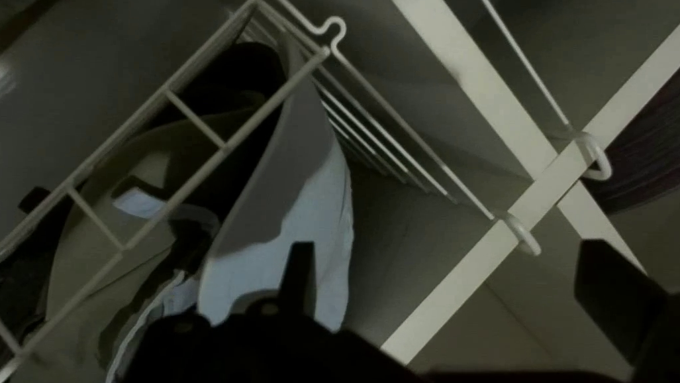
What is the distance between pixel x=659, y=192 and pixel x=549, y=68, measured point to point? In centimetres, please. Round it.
about 10 centimetres

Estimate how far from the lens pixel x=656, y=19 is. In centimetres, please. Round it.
about 27 centimetres

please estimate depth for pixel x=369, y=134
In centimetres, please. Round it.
about 33 centimetres

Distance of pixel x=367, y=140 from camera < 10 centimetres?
no

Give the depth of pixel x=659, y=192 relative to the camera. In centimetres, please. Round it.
about 26 centimetres

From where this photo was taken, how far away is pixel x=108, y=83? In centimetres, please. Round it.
about 46 centimetres

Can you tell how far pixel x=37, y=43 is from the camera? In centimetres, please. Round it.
about 44 centimetres

